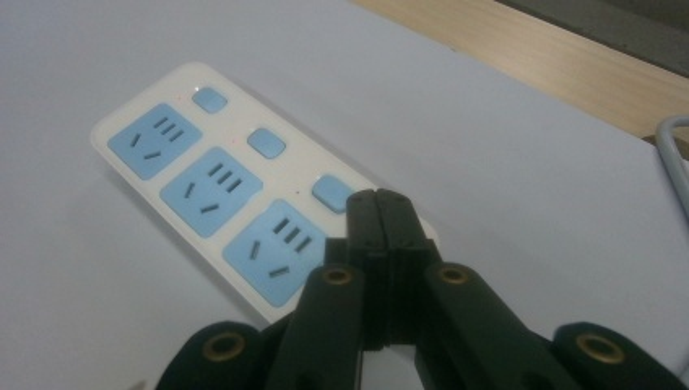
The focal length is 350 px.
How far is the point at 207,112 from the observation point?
0.173 metres

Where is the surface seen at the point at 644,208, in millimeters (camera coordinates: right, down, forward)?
(156, 7, 181)

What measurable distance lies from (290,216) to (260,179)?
0.90 inches

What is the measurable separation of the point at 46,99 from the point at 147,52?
0.065 meters

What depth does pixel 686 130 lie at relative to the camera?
0.211 metres

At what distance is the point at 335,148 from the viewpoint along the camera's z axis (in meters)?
0.198

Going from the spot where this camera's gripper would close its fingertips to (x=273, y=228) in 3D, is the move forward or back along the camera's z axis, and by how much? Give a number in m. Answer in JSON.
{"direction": "forward", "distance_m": 0.033}

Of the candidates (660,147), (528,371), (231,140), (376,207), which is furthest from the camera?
(660,147)

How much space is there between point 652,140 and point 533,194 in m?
0.110

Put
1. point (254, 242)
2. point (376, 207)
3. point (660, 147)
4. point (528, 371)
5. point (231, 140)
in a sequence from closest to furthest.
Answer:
point (528, 371) → point (376, 207) → point (254, 242) → point (231, 140) → point (660, 147)

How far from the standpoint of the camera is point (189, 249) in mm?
171

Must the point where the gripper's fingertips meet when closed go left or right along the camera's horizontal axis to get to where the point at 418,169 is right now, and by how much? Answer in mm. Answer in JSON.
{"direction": "right", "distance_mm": 32}

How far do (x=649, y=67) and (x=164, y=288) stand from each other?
0.346m

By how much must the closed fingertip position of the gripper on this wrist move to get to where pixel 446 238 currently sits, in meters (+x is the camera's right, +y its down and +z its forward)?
(0.042, 0.013, 0.062)

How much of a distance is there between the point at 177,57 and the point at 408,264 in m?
0.220

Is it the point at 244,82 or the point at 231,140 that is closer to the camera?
the point at 231,140

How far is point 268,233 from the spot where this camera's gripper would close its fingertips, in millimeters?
51

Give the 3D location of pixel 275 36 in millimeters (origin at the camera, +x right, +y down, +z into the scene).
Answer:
(-46, -108, 238)

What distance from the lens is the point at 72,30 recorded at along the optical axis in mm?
241

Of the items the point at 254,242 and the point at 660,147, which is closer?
the point at 254,242

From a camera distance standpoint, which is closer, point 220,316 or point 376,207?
point 376,207

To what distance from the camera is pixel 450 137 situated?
0.201 meters

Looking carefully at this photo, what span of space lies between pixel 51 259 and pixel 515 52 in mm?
315

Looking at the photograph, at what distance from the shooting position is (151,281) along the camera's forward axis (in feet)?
0.539

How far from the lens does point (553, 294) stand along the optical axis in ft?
0.530

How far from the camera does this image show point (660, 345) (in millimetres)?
152

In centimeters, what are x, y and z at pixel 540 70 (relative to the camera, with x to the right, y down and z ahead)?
(14.2, -9.0, 25.2)
